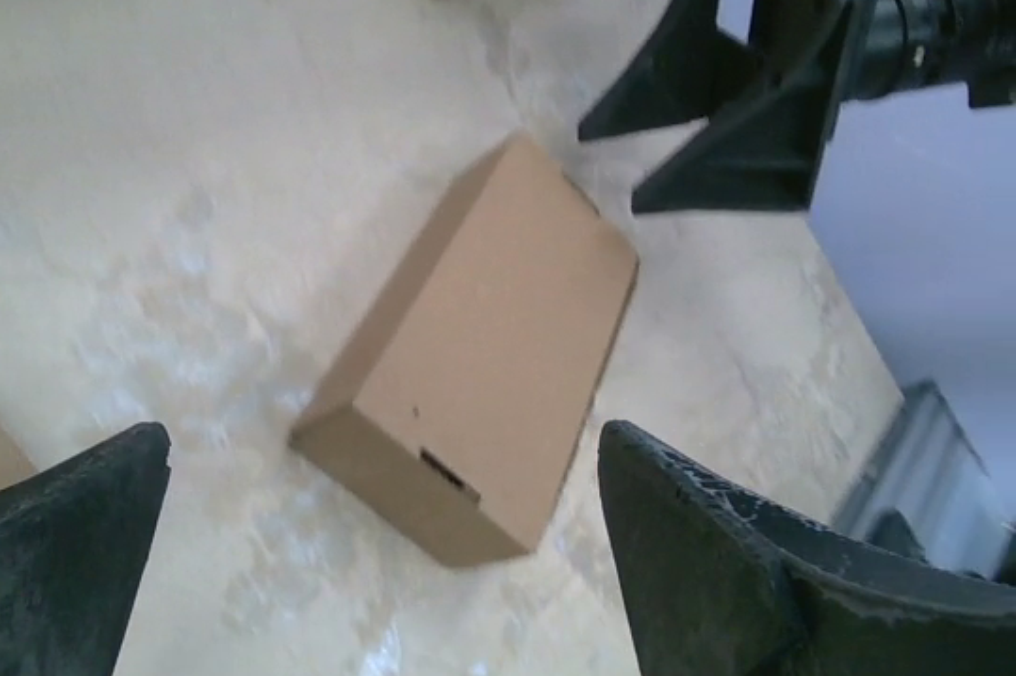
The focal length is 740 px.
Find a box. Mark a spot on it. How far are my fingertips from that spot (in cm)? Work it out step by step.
Where the fingertips would meet: pixel (381, 440), depth ≈ 14.8 cm
Box: pixel (447, 413), depth ≈ 27.2 cm
Ahead = object depth − fingertip depth = 27.2 − 14.8 = 12.4 cm
Right of the fingertips ≈ 1.7 cm
Down from the fingertips ≈ 1.1 cm
Straight-line distance = √(ahead² + right² + down²) = √(12.4² + 1.7² + 1.1²) = 12.6 cm
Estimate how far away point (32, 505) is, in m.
0.097
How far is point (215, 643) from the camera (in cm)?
24.6
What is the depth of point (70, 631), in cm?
10.5
